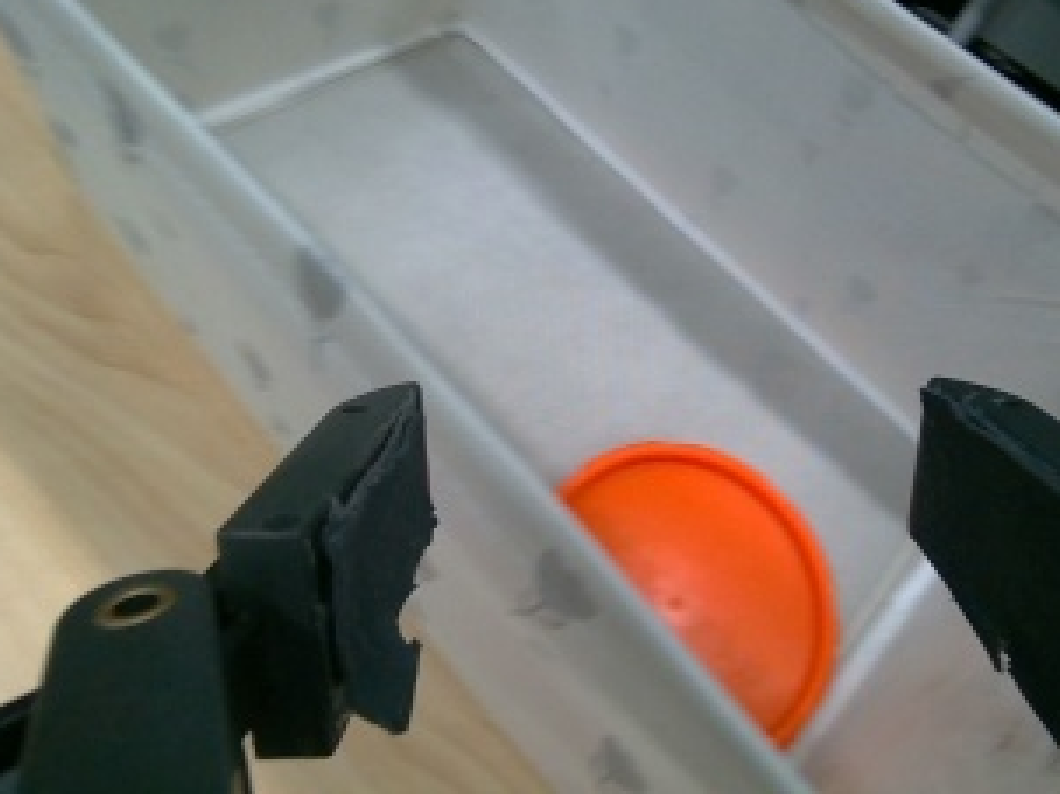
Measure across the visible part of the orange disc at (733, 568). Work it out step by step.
Actual span ≈ 13.8 cm
Endpoints: (624, 448), (829, 673)
Span in pixels = √((829 - 624)² + (673 - 448)²) = 304 px
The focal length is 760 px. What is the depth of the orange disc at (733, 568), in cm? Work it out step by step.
Depth = focal length × actual span / span in pixels = 760 × 13.8 / 304 = 34.5 cm
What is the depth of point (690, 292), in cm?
45.3
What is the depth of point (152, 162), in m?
0.22
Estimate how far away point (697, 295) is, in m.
0.45
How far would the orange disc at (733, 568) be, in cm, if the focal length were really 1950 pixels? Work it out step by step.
Depth = focal length × actual span / span in pixels = 1950 × 13.8 / 304 = 88.5 cm
